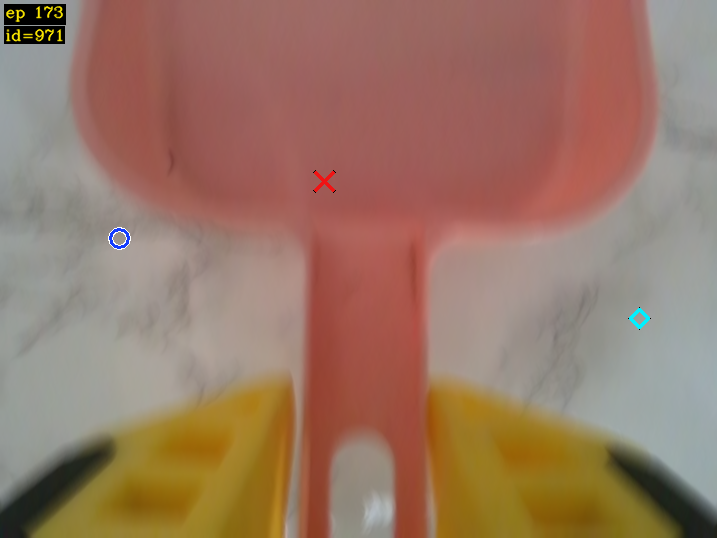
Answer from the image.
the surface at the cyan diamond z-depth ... 5.1 inches.
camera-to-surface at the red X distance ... 5.1 inches.
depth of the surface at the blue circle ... 5.0 inches.
